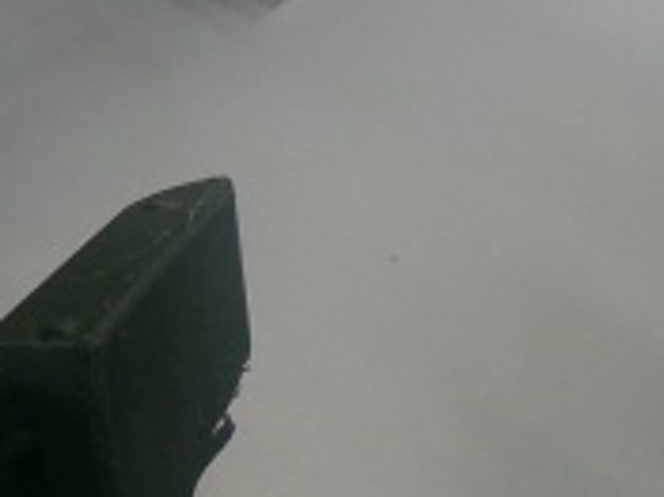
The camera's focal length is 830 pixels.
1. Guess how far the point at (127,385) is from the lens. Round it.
approximately 0.08 m
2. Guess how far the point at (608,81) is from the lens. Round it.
approximately 0.22 m
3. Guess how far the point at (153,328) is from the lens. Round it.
approximately 0.08 m
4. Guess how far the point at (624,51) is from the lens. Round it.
approximately 0.22 m
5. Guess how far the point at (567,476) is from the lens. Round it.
approximately 0.17 m
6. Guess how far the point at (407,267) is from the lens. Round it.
approximately 0.21 m
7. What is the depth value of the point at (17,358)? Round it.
approximately 0.07 m
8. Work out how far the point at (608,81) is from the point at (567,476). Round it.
approximately 0.11 m
